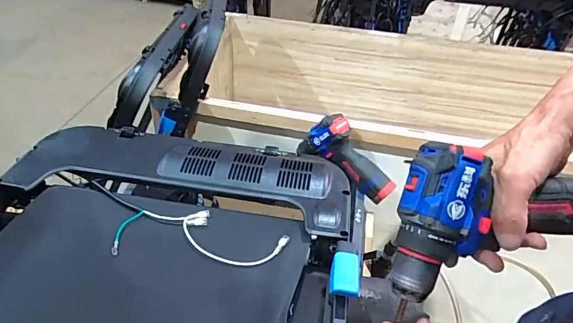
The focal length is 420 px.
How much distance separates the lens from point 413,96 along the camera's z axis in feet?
4.744

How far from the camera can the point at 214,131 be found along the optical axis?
0.990 metres

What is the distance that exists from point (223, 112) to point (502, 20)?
3.974 ft

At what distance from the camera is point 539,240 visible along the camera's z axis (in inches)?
14.36

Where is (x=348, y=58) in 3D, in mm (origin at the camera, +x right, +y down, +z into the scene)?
(210, -349, 1426)

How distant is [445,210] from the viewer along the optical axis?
0.340 m

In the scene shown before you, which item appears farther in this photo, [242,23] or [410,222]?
[242,23]

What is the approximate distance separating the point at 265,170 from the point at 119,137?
245 mm

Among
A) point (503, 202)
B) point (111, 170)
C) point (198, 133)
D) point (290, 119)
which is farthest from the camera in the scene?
point (198, 133)

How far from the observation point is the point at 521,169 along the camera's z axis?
1.141ft

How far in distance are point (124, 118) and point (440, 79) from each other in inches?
40.73

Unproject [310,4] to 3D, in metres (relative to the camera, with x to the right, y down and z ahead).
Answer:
(0.079, -0.526, 1.421)

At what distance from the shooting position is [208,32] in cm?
86.0

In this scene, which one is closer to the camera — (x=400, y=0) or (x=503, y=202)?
(x=503, y=202)

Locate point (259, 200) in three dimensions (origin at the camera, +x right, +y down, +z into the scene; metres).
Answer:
(-0.038, 0.054, 0.573)

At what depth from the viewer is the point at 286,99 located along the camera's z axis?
5.062ft

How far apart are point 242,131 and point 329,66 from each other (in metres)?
0.609

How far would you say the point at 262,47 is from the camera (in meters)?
1.436

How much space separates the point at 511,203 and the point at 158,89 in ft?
2.573

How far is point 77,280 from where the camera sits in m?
0.502

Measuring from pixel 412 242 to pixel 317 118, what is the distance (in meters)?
0.561

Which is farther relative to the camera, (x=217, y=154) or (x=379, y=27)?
(x=379, y=27)

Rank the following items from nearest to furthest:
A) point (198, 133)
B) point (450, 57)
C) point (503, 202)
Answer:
point (503, 202), point (198, 133), point (450, 57)
